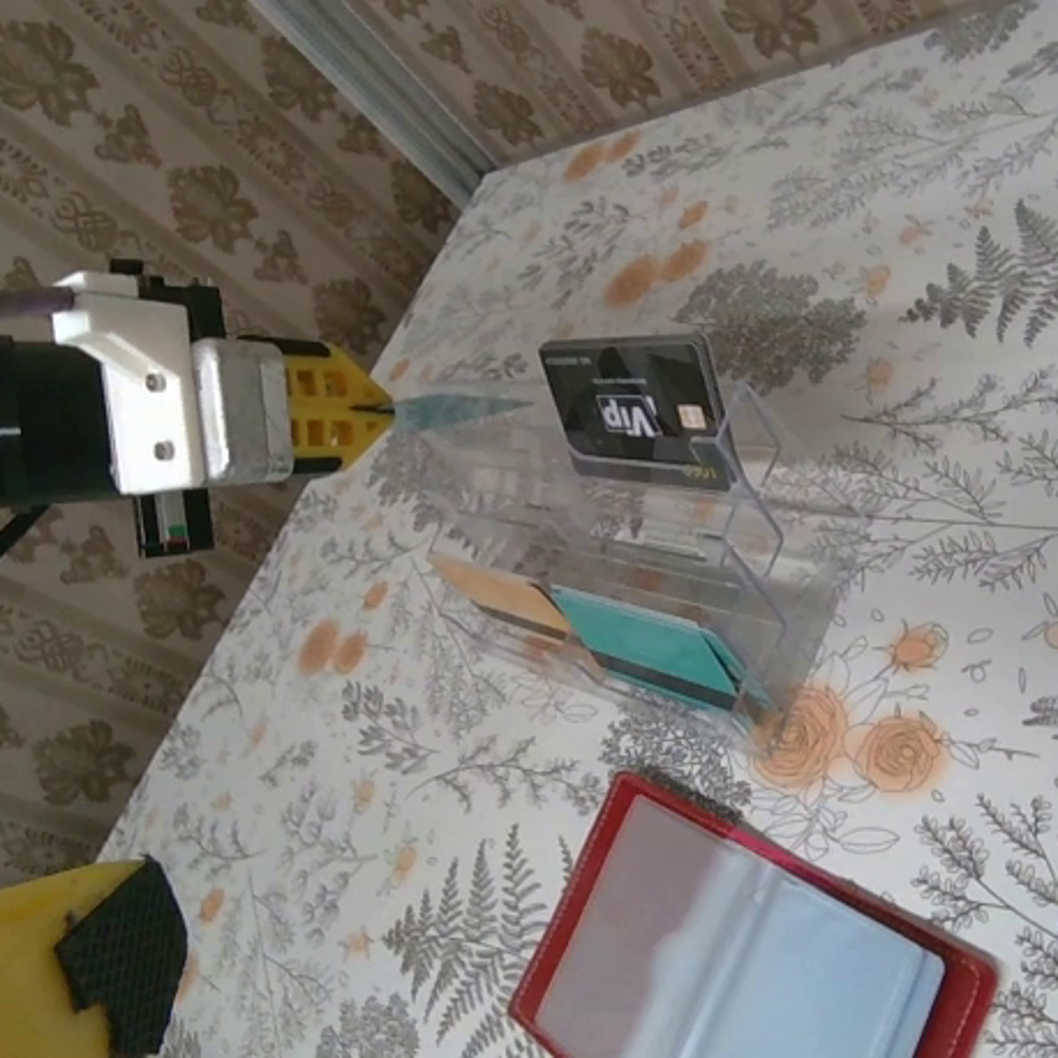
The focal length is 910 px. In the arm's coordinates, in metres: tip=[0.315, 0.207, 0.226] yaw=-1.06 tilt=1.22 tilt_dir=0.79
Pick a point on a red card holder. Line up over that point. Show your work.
Red card holder: pixel (969, 982)
Spot straight below the gripper: right of the image
Gap right in the image ~ -0.031 m
Gap up in the image ~ 0.033 m
Image right, in the arm's axes = (cos(yaw), sin(yaw)) = (cos(-1.06), sin(-1.06)) = (0.489, -0.872)
Image up, in the arm's axes = (-sin(yaw), cos(yaw)) = (0.872, 0.489)
Move = gap right * image right + gap up * image up = -0.031 * (0.489, -0.872) + 0.033 * (0.872, 0.489) = (0.014, 0.043) m
Goal = tip + move = (0.315, 0.207) + (0.014, 0.043) = (0.329, 0.250) m
Length of the move = sqrt(0.014**2 + 0.043**2) = 0.045 m
Lined up before the move (within 0.02 m)? 0.045 >= 0.02, so no
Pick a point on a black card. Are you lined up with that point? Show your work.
Black card: pixel (636, 398)
Spot straight below the gripper: right of the image
Gap right in the image ~ -0.065 m
Gap up in the image ~ 0.217 m
Image right, in the arm's axes = (cos(yaw), sin(yaw)) = (cos(-1.06), sin(-1.06)) = (0.489, -0.872)
Image up, in the arm's axes = (-sin(yaw), cos(yaw)) = (0.872, 0.489)
Move = gap right * image right + gap up * image up = -0.065 * (0.489, -0.872) + 0.217 * (0.872, 0.489) = (0.157, 0.163) m
Goal = tip + move = (0.315, 0.207) + (0.157, 0.163) = (0.472, 0.370) m
Length of the move = sqrt(0.157**2 + 0.163**2) = 0.226 m
Lined up (within 0.02 m)? 0.226 >= 0.02, so no
